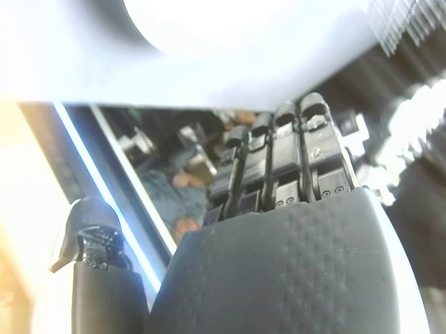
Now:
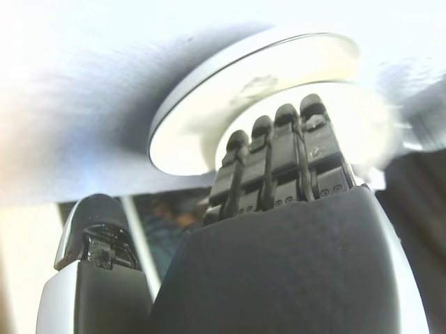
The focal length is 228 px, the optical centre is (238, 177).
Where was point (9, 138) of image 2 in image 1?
out of view
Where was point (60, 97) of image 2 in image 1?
out of view
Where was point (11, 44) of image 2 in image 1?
out of view
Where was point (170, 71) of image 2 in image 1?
out of view
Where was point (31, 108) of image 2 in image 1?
out of view
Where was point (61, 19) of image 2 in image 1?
out of view
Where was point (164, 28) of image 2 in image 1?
out of view
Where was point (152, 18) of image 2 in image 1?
out of view
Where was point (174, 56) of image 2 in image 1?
out of view
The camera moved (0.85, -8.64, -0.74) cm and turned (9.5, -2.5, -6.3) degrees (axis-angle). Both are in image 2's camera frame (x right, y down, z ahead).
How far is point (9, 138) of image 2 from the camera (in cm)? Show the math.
Same point in image 1: out of view, so can't triangulate
Depth ≈ 14.0 cm
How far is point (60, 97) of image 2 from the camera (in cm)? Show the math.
Same point in image 1: out of view, so can't triangulate
Depth ≈ 13.0 cm
